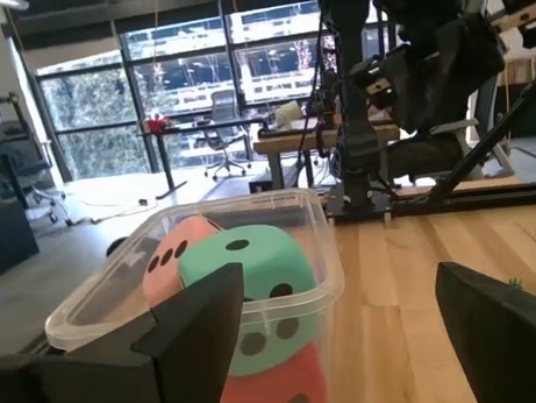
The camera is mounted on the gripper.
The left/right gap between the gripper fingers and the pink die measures 111 mm to the left.
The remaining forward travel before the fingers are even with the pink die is 207 mm.
